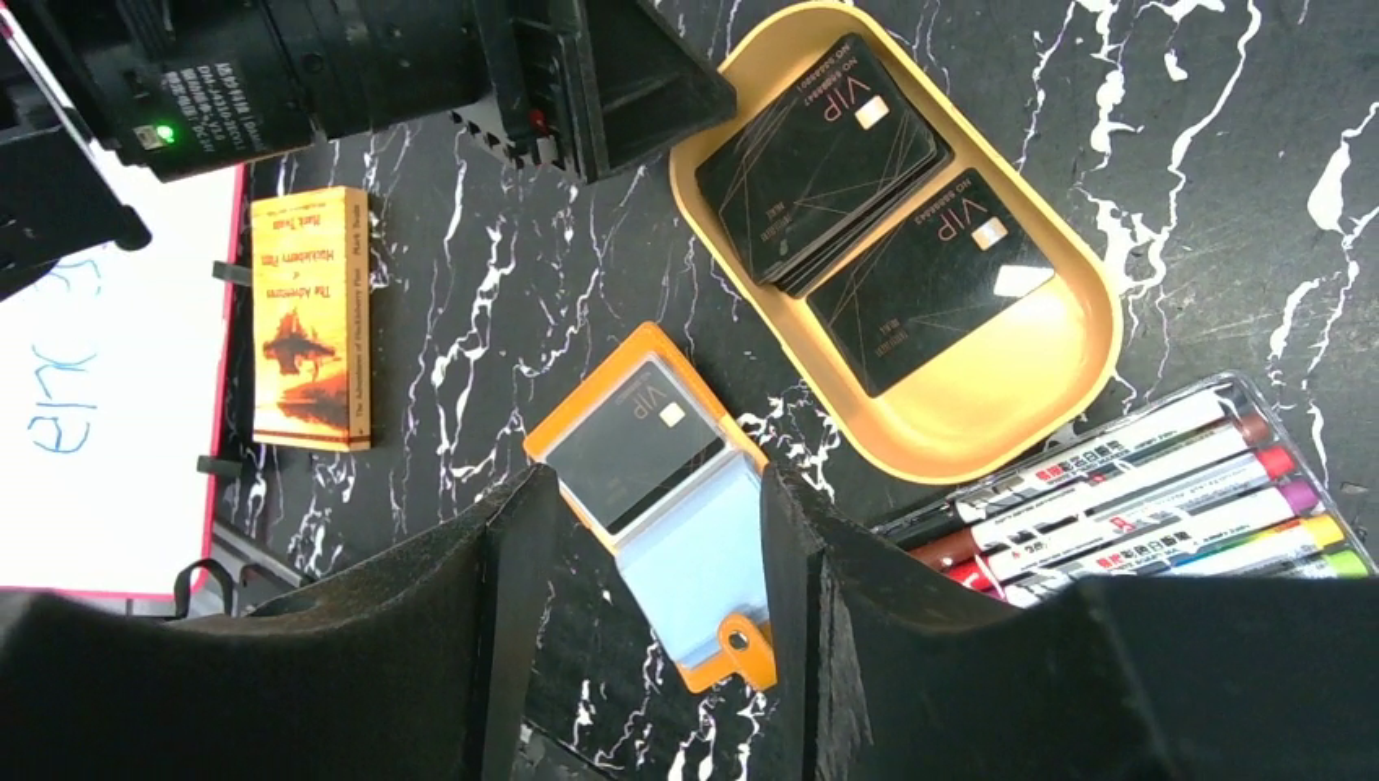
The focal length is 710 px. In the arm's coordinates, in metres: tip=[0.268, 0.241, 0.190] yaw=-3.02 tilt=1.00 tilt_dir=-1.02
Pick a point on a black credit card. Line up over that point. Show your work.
Black credit card: at (940, 275)
Spot straight below the gripper: (872, 441)
Error right in the picture ≈ 0.022 m
Error up in the picture ≈ 0.065 m
Picture right, in the arm's axes = (cos(yaw), sin(yaw)) = (cos(-3.02), sin(-3.02)) = (-0.993, -0.121)
Picture up, in the arm's axes = (-sin(yaw), cos(yaw)) = (0.121, -0.993)
Move = error right × picture right + error up × picture up = 0.022 × (-0.993, -0.121) + 0.065 × (0.121, -0.993) = (-0.014, -0.067) m
New position = tip + move = (0.268, 0.241) + (-0.014, -0.067) = (0.254, 0.174) m
Length of the move = √((-0.014)² + (-0.067)²) = 0.068 m
Lined up already (within 0.02 m)? 0.068 ≥ 0.02, so no
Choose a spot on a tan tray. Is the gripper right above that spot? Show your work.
Tan tray: at (1022, 375)
Spot straight below the gripper: (872, 441)
Error right in the picture ≈ 0.051 m
Error up in the picture ≈ 0.025 m
Picture right, in the arm's axes = (cos(yaw), sin(yaw)) = (cos(-3.02), sin(-3.02)) = (-0.993, -0.121)
Picture up, in the arm's axes = (-sin(yaw), cos(yaw)) = (0.121, -0.993)
Move = error right × picture right + error up × picture up = 0.051 × (-0.993, -0.121) + 0.025 × (0.121, -0.993) = (-0.048, -0.031) m
New position = tip + move = (0.268, 0.241) + (-0.048, -0.031) = (0.220, 0.210) m
Length of the move = √((-0.048)² + (-0.031)²) = 0.057 m
Lined up (within 0.02 m)? 0.057 ≥ 0.02, so no
